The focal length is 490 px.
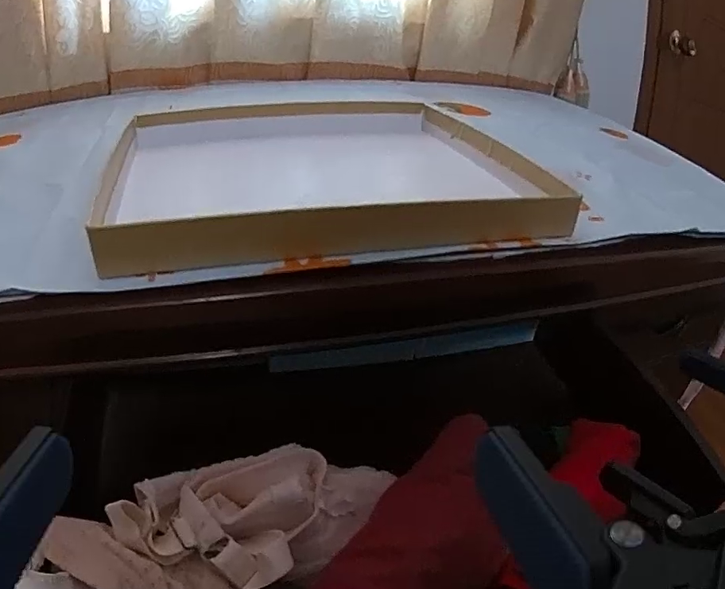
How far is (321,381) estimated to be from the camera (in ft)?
1.216

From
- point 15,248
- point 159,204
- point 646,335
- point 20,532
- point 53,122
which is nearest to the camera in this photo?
point 20,532

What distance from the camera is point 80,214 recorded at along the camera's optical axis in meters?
0.263

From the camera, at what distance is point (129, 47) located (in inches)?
21.78

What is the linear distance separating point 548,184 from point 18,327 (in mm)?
326

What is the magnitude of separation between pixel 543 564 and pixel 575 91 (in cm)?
94.3

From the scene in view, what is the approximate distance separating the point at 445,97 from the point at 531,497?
2.084 ft

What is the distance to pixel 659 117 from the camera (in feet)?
3.155

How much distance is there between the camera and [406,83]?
711mm

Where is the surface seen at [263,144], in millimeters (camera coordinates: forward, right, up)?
(387, -80, 126)

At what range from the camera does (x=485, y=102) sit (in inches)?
24.97

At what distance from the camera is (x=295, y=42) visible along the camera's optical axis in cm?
63.5

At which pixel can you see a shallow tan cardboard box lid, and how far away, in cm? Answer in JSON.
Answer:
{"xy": [333, 227], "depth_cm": 23.4}

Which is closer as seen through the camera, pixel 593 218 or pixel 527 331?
pixel 593 218

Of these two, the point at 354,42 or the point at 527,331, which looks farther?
the point at 354,42

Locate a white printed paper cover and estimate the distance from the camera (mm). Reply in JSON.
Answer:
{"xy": [31, 219], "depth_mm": 253}

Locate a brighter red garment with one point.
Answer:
[599,454]

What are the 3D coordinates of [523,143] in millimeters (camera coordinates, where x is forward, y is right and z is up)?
(466, 170, 152)

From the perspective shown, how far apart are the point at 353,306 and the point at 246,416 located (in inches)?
5.67

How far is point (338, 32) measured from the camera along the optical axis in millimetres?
641
